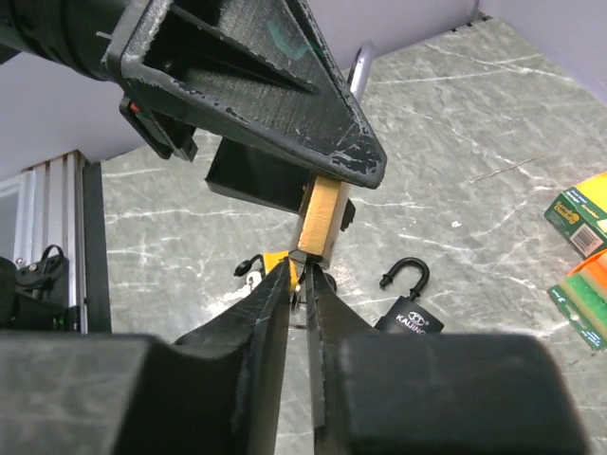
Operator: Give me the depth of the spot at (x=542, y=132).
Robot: Relative to the camera, the spot at (x=542, y=132) sits at a depth of 0.494 metres.
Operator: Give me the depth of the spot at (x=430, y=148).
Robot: Relative to the camera, the spot at (x=430, y=148) sits at a depth of 0.508 metres.
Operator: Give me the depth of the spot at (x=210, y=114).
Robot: Relative to the camera, the spot at (x=210, y=114) sits at a depth of 0.111 metres.
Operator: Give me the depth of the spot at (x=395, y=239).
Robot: Relative to the camera, the spot at (x=395, y=239) sits at a depth of 0.448 metres.
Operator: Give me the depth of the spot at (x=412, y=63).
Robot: Relative to the camera, the spot at (x=412, y=63) sits at a depth of 0.600 metres.
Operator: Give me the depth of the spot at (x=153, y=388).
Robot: Relative to the camera, the spot at (x=153, y=388) sits at a depth of 0.037 metres.
